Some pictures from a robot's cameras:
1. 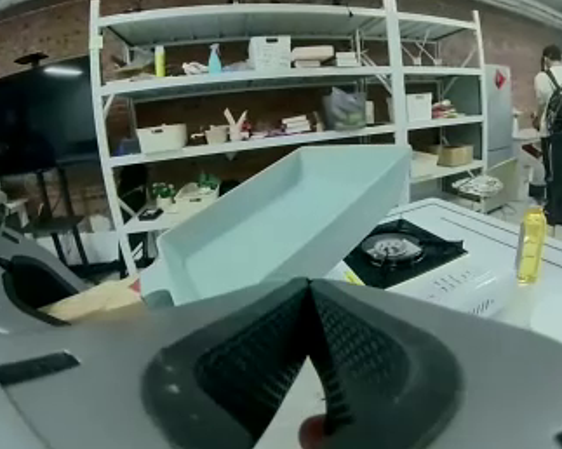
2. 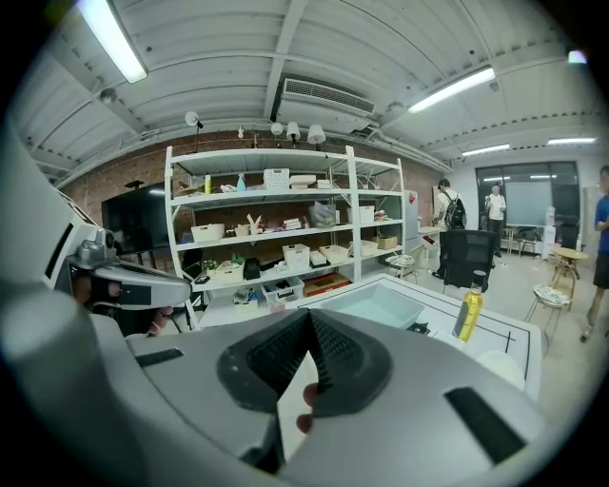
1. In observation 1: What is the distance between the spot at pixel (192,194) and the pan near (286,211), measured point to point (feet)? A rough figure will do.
A straight line from the spot at pixel (192,194) to the pan near (286,211) would be 5 ft long.
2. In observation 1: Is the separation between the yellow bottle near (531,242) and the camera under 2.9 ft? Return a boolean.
True
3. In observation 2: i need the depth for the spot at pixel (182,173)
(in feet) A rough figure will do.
Relative to the camera, the spot at pixel (182,173) sits at a depth of 5 ft.
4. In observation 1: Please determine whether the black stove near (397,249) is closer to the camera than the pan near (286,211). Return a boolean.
False
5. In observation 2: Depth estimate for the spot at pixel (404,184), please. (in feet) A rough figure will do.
The image puts the spot at pixel (404,184) at a depth of 10 ft.
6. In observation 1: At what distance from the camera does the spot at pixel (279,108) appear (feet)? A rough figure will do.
The camera sees the spot at pixel (279,108) at a depth of 7 ft.
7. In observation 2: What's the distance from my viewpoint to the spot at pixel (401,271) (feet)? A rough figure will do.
Seen from the camera, the spot at pixel (401,271) lies at a depth of 7 ft.
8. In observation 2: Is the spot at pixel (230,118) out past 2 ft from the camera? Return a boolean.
True
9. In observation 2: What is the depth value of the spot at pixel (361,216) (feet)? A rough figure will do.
As far as I can tell, the spot at pixel (361,216) is 6 ft from the camera.
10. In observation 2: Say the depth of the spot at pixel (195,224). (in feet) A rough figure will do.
The distance from the camera to the spot at pixel (195,224) is 5 ft.
